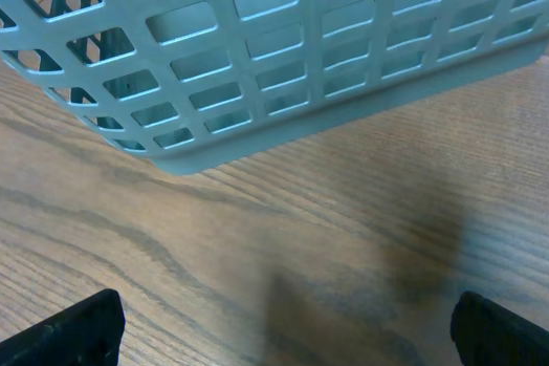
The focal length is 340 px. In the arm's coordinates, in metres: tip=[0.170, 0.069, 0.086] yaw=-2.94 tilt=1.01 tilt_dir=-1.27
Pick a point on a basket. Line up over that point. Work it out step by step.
Basket: at (202, 80)
Where the gripper would land: (311, 349)
Offset right in the picture ≈ -0.040 m
Offset up in the picture ≈ 0.107 m
Picture right, in the arm's axes = (cos(yaw), sin(yaw)) = (cos(-2.94), sin(-2.94)) = (-0.980, -0.200)
Picture up, in the arm's axes = (-sin(yaw), cos(yaw)) = (0.200, -0.980)
Move = offset right * picture right + offset up * picture up = -0.040 * (-0.980, -0.200) + 0.107 * (0.200, -0.980) = (0.061, -0.097) m
Target = tip + move = (0.170, 0.069) + (0.061, -0.097) = (0.231, -0.028) m
Distance to move = sqrt(0.061^2 + (-0.097)^2) = 0.115 m
Lined up to begin with (within 0.02 m)? 0.115 >= 0.02, so no
